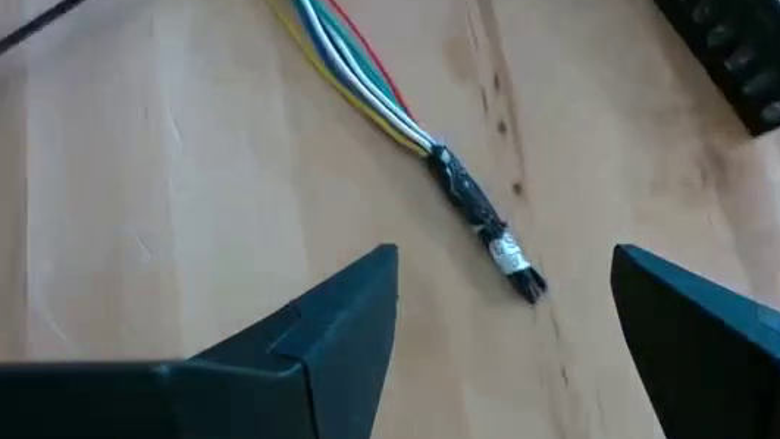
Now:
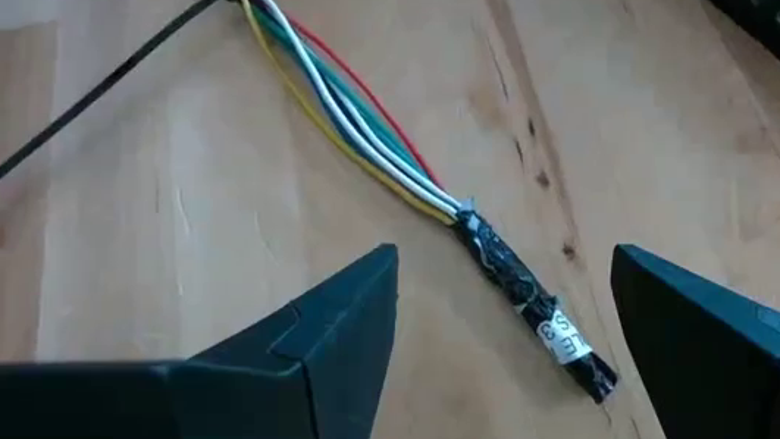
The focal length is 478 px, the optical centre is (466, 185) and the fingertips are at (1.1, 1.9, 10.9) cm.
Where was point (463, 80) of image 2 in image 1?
[441, 32]
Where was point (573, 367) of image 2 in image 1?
[515, 277]
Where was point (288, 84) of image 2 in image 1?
[276, 8]
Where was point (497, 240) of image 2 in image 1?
[464, 172]
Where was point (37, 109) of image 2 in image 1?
[5, 8]
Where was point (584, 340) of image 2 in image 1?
[525, 257]
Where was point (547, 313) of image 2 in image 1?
[498, 234]
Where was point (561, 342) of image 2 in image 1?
[508, 257]
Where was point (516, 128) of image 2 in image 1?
[483, 80]
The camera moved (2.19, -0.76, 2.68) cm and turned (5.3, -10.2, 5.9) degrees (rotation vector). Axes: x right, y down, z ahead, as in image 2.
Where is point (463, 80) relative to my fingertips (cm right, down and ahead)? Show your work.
Same point in image 1: (441, 32)
Lens distortion: small
Corrected for the turn = (441, 32) rotated by (-5.3, 10.2, -5.9) degrees = (513, 78)
Shift in x = 513 − 463 = 50 px
Pixels from centre = 513 − 466 = 47 px
Depth = (focal length × move right − pixels from centre × move ahead) ÷ shift = (478 × 2.19 − 47 × 2.68) ÷ 50 = (1046.82 − 125.96) ÷ 50 = 920.86 ÷ 50 = 18.4 cm
Right of the camera = (x − centre x) × depth ÷ focal length = (463 − 466) × 18.4 ÷ 478 = -0.1 cm
Down from the camera = (y − centre y) × depth ÷ focal length = (80 − 185) × 18.4 ÷ 478 = -4.0 cm
From the fingertips = (right, down, depth) − fingertips = (-0.1, -4.0, 18.4) − (1.1, 1.9, 10.9) = (-1.2, -5.9, 7.5) cm
Between the fingers? no
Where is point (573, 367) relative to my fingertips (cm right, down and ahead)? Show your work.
Same point in image 1: (515, 277)
Lens distortion: small
Corrected for the turn = (515, 277) rotated by (-5.3, 10.2, -5.9) degrees = (618, 318)
Shift in y = 318 − 367 = -49 px
Pixels from centre = 318 − 185 = 133 px
Depth = (focal length × move down − pixels from centre × move ahead) ÷ shift = (478 × (-0.76) − 133 × 2.68) ÷ (-49) = (-363.28 − 356.44) ÷ (-49) = -719.72 ÷ (-49) = 14.7 cm
Right of the camera = (x − centre x) × depth ÷ focal length = (573 − 466) × 14.7 ÷ 478 = 3.3 cm
Down from the camera = (y − centre y) × depth ÷ focal length = (367 − 185) × 14.7 ÷ 478 = 5.6 cm
From the fingertips = (right, down, depth) − fingertips = (3.3, 5.6, 14.7) − (1.1, 1.9, 10.9) = (2.2, 3.7, 3.8) cm
Between the fingers? no
